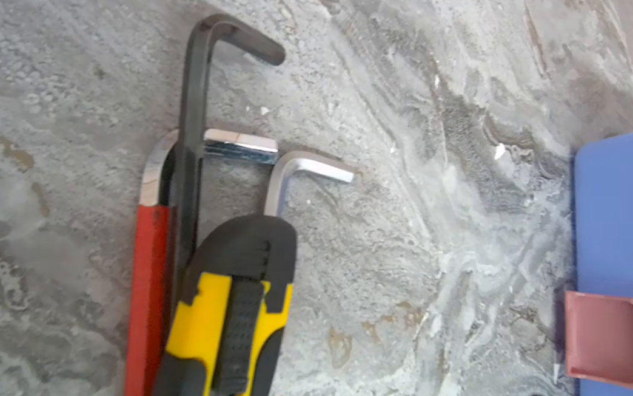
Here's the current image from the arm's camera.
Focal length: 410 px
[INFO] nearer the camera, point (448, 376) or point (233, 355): Point (233, 355).
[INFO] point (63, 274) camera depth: 13 centimeters.
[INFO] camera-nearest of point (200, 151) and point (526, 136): Point (200, 151).
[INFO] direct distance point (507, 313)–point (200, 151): 20 centimeters.
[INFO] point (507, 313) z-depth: 24 centimeters.
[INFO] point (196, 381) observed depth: 12 centimeters.
